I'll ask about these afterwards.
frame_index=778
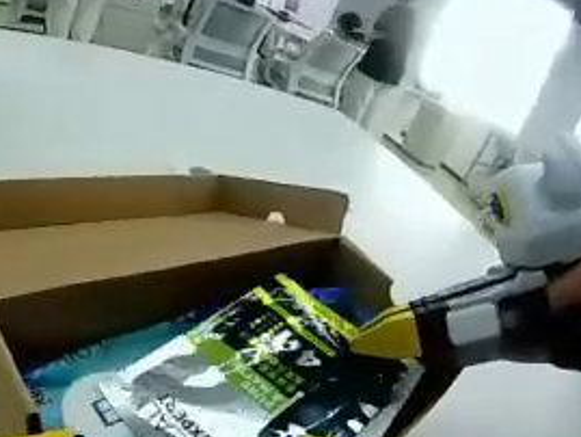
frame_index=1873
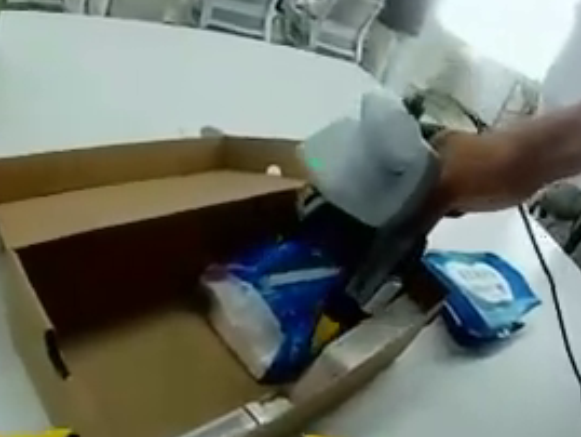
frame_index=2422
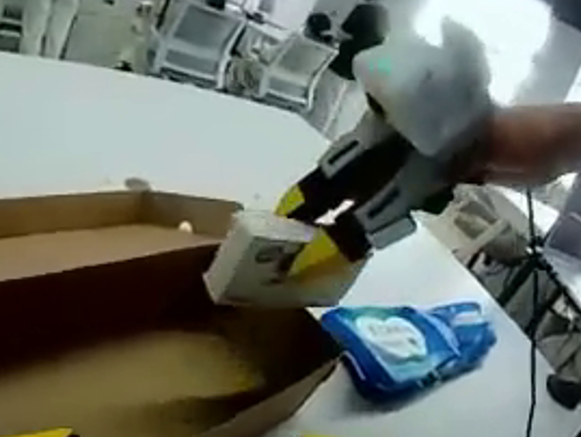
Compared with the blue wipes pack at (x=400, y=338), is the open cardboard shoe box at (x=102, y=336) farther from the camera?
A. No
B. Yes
A
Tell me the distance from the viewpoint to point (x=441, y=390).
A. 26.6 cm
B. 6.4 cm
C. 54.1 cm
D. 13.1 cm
C
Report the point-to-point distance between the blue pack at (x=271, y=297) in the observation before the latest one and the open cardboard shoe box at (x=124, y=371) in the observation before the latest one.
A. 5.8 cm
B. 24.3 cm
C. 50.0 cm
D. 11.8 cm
D
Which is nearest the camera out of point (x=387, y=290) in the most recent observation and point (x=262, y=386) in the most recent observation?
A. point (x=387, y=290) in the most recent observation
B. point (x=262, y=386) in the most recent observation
B
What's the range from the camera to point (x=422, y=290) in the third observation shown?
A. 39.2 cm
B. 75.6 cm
B
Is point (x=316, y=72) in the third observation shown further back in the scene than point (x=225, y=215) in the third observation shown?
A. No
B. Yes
B
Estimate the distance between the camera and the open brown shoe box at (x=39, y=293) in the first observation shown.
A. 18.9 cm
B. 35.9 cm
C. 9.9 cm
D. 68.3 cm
A
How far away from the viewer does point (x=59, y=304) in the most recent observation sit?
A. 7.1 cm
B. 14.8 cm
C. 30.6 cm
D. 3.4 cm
C
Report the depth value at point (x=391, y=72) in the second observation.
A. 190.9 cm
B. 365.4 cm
B
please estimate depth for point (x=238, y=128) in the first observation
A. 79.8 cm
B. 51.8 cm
A
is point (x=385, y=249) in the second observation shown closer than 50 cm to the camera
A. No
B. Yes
B
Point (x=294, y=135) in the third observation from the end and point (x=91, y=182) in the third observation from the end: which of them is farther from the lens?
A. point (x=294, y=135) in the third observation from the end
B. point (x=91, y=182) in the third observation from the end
A
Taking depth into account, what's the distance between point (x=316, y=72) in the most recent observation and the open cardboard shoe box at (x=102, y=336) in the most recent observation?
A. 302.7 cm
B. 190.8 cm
A
